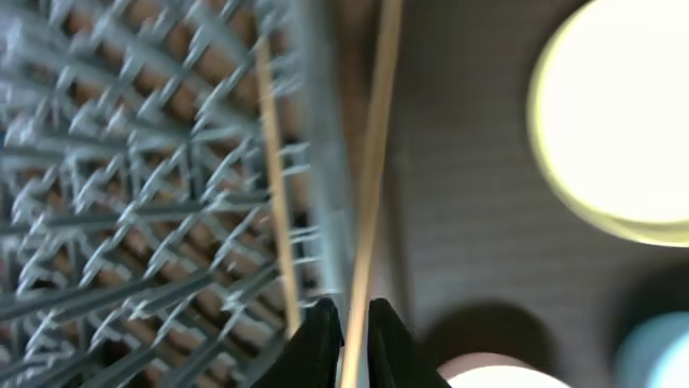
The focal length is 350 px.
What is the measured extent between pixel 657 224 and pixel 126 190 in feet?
1.296

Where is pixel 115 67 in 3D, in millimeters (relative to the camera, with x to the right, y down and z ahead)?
(-179, -98, 267)

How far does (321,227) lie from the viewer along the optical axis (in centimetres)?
20.8

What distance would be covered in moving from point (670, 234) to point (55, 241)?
45.8 centimetres

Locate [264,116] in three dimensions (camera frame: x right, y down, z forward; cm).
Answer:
(-6.1, -5.7, 25.6)

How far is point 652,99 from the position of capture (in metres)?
0.251

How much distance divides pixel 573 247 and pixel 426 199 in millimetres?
113

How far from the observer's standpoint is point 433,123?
0.865 feet

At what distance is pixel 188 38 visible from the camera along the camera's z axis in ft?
0.864

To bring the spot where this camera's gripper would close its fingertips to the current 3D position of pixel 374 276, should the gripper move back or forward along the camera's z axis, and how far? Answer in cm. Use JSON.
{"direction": "forward", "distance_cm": 16.9}

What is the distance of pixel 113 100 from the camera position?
267 millimetres

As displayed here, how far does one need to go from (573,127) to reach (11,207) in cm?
43.7

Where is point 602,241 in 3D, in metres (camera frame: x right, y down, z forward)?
(0.188, 0.035, 0.255)

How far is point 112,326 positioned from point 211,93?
0.192 m

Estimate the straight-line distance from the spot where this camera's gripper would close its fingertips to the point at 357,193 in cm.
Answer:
17.1

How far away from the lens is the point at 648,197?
25.1 cm

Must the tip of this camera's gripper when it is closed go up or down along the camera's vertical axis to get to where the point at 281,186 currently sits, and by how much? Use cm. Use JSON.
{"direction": "up", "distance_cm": 3.9}

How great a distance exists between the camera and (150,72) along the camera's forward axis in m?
0.269

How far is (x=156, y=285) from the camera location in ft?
0.899

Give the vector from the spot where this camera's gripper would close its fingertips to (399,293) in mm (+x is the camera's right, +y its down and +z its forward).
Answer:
(41, 41, 169)

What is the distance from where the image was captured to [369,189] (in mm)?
263

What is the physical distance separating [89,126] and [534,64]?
341mm
